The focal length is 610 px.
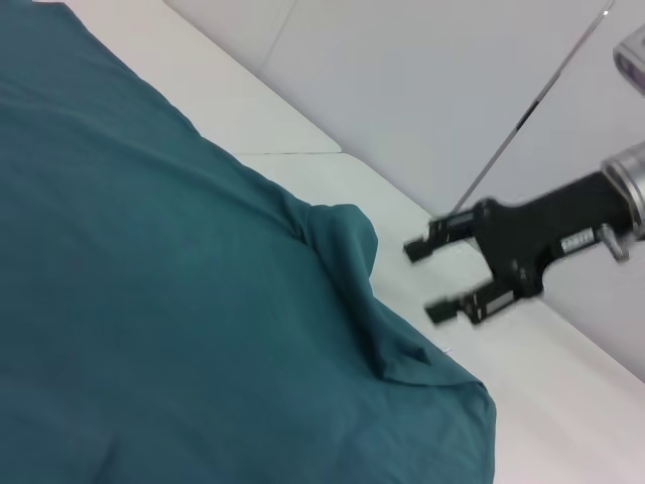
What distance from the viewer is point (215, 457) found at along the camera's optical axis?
31.1 cm

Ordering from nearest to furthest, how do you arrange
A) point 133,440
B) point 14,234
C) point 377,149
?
point 133,440 → point 14,234 → point 377,149

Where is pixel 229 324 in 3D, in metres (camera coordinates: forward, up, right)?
(0.407, -0.052, -0.057)

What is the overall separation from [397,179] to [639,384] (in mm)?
405

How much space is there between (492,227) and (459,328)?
0.558ft

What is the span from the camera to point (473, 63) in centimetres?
80.4

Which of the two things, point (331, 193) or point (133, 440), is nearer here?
point (133, 440)

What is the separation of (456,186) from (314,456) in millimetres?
569

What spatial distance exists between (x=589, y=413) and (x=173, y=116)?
1.688 feet

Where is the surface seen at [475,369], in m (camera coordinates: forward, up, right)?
(0.549, -0.111, 0.142)

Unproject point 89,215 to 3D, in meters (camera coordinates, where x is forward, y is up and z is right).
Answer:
(0.425, 0.021, -0.156)

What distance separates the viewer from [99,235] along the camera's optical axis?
1.350 feet

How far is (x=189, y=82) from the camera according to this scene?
785mm

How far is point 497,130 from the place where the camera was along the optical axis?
0.801 metres

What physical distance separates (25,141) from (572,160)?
61.0 cm

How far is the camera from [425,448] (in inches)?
16.07

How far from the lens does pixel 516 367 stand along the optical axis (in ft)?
1.968

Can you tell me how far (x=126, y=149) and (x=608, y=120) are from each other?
55.0 cm

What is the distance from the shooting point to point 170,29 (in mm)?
944

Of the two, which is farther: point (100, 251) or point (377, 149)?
point (377, 149)

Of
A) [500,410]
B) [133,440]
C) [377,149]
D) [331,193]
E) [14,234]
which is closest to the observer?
[133,440]

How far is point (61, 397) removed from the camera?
29.1cm

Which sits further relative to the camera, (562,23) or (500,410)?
(562,23)
